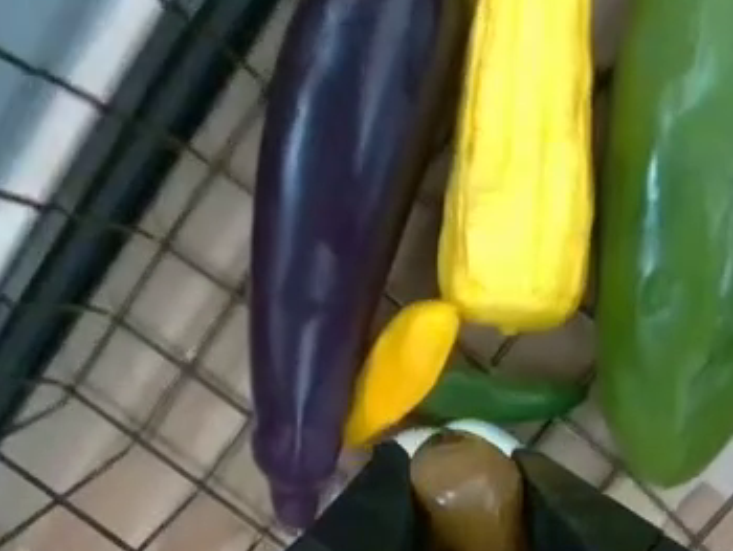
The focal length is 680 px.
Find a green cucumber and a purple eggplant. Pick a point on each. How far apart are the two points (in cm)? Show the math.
Green cucumber: at (702, 206), depth ≈ 15.1 cm
Purple eggplant: at (336, 206), depth ≈ 16.2 cm
Difference in the image plane ≈ 8.3 cm
Depth difference = 16.2 - 15.1 = 1.1 cm
Total distance = sqrt(difference in the image plane^2 + depth difference^2) = sqrt(8.3^2 + 1.1^2) = 8.4 cm
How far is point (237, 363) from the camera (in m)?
0.21
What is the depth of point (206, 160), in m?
0.20
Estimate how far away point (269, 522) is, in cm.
21.8
